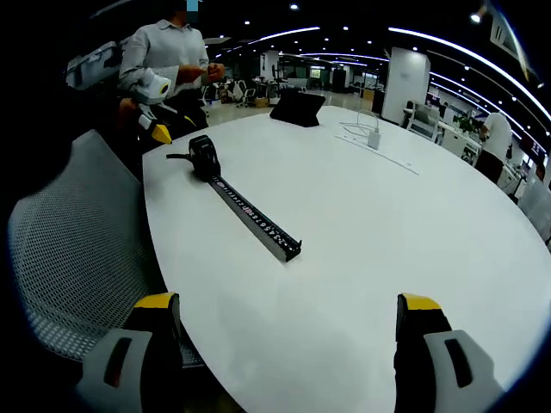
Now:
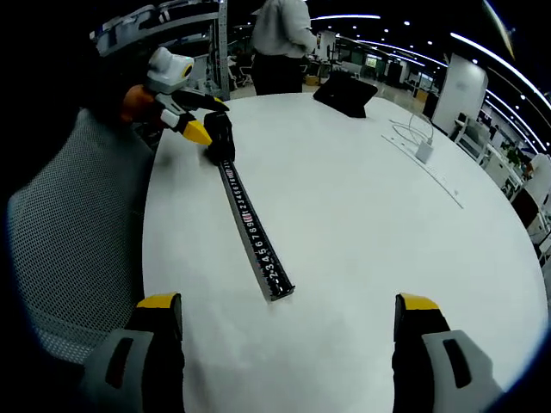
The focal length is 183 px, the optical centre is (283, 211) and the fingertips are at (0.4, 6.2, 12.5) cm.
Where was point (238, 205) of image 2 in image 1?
[238, 204]
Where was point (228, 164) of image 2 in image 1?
[217, 178]
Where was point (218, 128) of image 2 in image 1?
[204, 149]
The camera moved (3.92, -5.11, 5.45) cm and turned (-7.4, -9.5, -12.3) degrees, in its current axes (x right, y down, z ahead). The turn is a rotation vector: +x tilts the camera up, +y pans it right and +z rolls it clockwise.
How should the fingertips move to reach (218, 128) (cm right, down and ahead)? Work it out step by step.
Match in image 1: (204, 149)
Lens distortion: large, but it mostly cancels out here
Without the rotation = (204, 149) rotated by (7.4, 9.5, 12.3) degrees = (252, 113)
Shift in x = 252 - 218 = 34 px
Pixels from centre = 252 - 283 = -31 px
Depth = (focal length × move right - pixels from centre × move ahead) / shift = (183 × 3.92 - (-31) × 5.45) / 34 = (717.36 - (-168.95)) / 34 = 886.31 / 34 = 26.1 cm
Right of the camera ≈ -10.5 cm
Down from the camera ≈ -13.4 cm
Offset = (right, down, depth) - fingertips = (-10.5, -13.4, 26.1) - (0.4, 6.2, 12.5) = (-10.9, -19.6, 13.6) cm
Is that point where the fingertips would close? no
